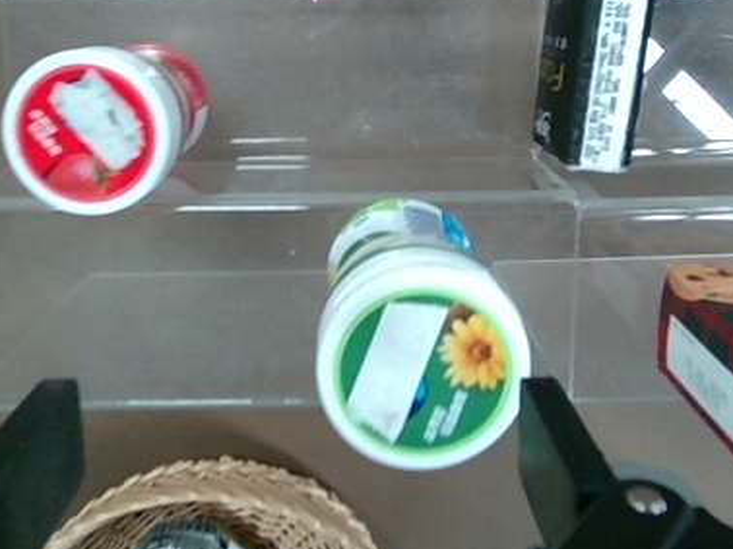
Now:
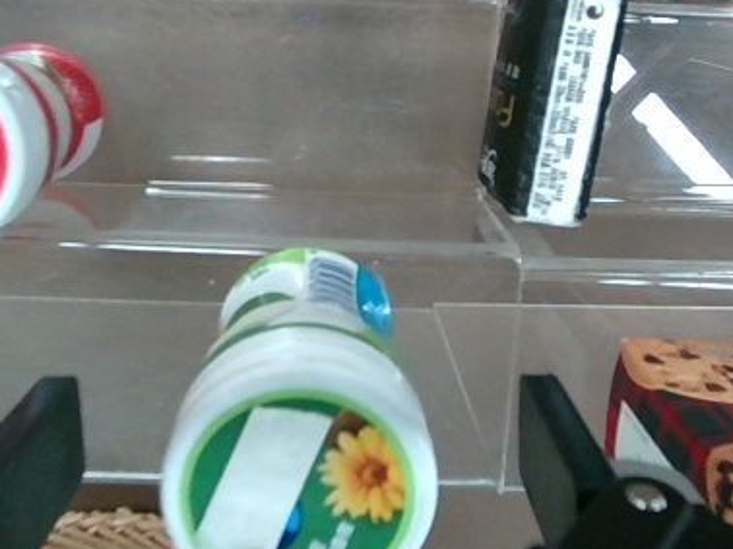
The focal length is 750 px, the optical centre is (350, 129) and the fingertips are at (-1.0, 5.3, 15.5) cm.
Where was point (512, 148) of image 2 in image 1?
[564, 108]
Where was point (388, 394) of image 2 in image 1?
[489, 289]
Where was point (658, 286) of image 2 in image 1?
[695, 219]
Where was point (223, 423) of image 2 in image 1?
[364, 317]
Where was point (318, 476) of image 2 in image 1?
[438, 355]
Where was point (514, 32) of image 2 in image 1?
[559, 9]
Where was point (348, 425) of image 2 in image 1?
[459, 314]
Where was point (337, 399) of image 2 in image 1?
[451, 294]
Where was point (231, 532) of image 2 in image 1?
[373, 401]
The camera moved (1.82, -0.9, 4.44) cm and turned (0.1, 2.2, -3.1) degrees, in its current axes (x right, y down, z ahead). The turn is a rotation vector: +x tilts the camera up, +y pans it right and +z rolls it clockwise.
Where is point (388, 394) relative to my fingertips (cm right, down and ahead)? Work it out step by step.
Match in image 1: (489, 289)
Lens distortion: small
Without the rotation = (489, 289) rotated by (-0.1, -2.2, 3.1) degrees = (451, 296)
Disparity in y = 296 - 394 = -98 px
Pixels from centre = 296 - 129 = 167 px
Depth = (focal length · move down - pixels from centre · move ahead) / disparity = (750 · (-0.9) - 167 · 4.44) / (-98) = (-675 - 741.48) / (-98) = -1416.48 / (-98) = 14.5 cm
Right of the camera = (x - centre x) · depth / focal length = (388 - 350) · 14.5 / 750 = 0.7 cm
Down from the camera = (y - centre y) · depth / focal length = (394 - 129) · 14.5 / 750 = 5.1 cm
Offset = (right, down, depth) - fingertips = (0.7, 5.1, 14.5) - (-1.0, 5.3, 15.5) = (1.7, -0.2, -1.0) cm
Between the fingers? yes
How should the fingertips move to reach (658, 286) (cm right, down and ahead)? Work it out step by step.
Match in image 1: (695, 219)
Lens distortion: small
Without the rotation = (695, 219) rotated by (-0.1, -2.2, 3.1) degrees = (656, 236)
Disparity in y = 236 - 286 = -50 px
Pixels from centre = 236 - 129 = 107 px
Depth = (focal length · move down - pixels from centre · move ahead) / disparity = (750 · (-0.9) - 107 · 4.44) / (-50) = (-675 - 475.08) / (-50) = -1150.08 / (-50) = 23.0 cm
Right of the camera = (x - centre x) · depth / focal length = (658 - 350) · 23.0 / 750 = 9.4 cm
Down from the camera = (y - centre y) · depth / focal length = (286 - 129) · 23.0 / 750 = 4.8 cm
Offset = (right, down, depth) - fingertips = (9.4, 4.8, 23.0) - (-1.0, 5.3, 15.5) = (10.4, -0.5, 7.5) cm
Between the fingers? no
